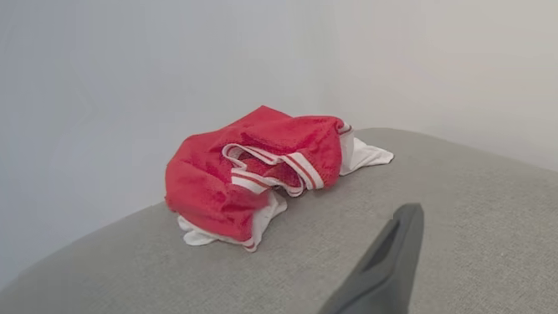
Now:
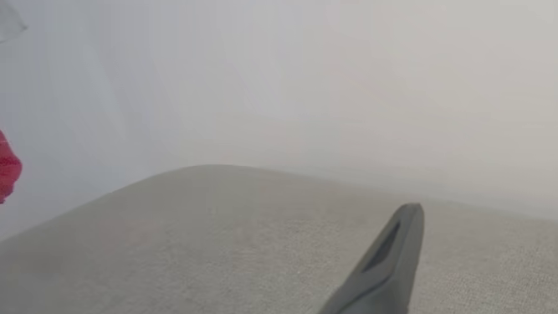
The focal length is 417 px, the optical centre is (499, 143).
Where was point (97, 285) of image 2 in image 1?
[314, 233]
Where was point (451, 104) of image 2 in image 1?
out of view
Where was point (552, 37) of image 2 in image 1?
out of view
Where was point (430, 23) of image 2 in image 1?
out of view
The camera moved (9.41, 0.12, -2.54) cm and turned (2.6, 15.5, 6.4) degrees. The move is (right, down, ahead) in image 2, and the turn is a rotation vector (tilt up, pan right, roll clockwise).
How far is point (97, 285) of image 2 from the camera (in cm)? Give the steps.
In image 1: (314, 233)
Lens distortion: too large to triangulate
Estimated depth ~ 35.2 cm
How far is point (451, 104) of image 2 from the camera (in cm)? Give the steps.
In image 1: out of view, so can't triangulate
Estimated depth ~ 59.8 cm
